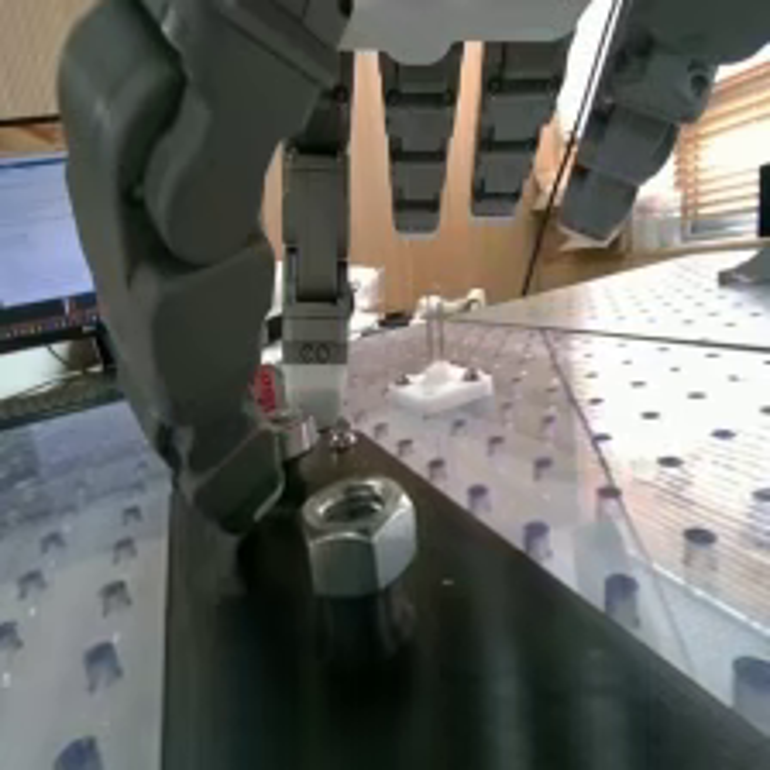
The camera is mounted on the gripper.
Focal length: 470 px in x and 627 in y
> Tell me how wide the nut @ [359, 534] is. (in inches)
0.7 in
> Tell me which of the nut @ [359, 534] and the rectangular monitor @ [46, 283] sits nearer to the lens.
the nut
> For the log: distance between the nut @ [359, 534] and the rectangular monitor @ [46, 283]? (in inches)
42.2 in
